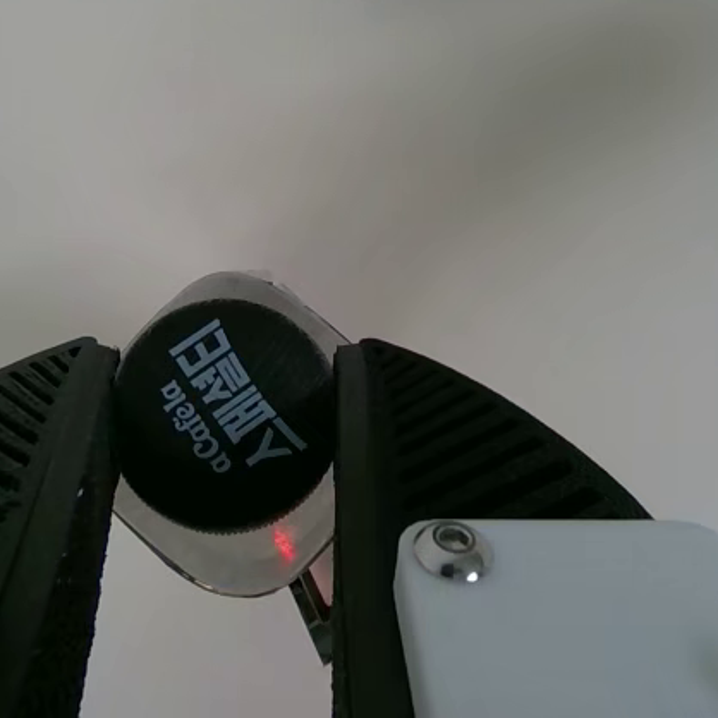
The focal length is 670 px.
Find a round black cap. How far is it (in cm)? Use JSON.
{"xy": [224, 387], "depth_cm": 11.4}
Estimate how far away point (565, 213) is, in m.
0.34
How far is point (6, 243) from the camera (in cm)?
33.6
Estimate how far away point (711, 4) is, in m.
0.38
